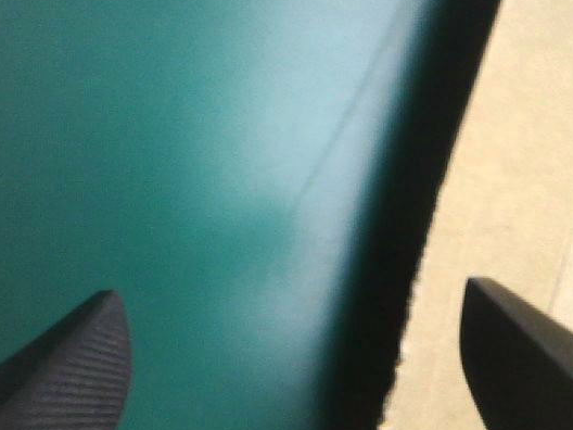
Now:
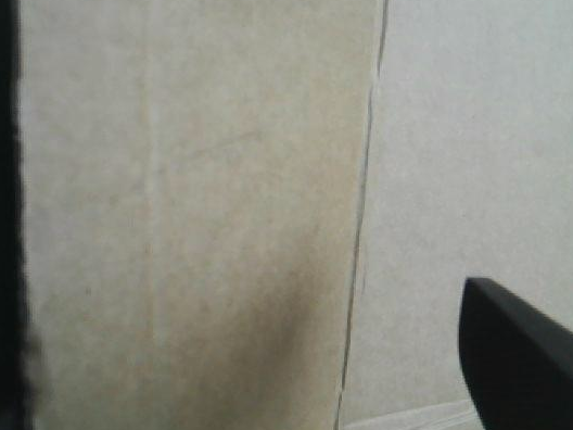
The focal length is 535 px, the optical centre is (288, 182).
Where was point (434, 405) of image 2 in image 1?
out of view
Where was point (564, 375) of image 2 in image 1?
on the gripper
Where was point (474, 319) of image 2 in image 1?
on the gripper
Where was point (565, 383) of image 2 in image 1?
on the gripper
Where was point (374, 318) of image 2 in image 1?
hidden
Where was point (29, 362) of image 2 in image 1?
on the gripper
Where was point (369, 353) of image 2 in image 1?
hidden
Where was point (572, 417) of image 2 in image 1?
on the gripper
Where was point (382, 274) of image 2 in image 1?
hidden
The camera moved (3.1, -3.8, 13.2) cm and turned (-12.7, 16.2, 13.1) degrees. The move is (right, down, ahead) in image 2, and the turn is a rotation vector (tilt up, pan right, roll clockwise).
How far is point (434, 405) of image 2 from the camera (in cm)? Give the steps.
Same point in image 1: out of view, so can't triangulate
Estimated depth ≈ 18.4 cm
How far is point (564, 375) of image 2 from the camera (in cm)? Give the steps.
Same point in image 1: it moves with the camera, so can't triangulate
Estimated depth ≈ 7.9 cm
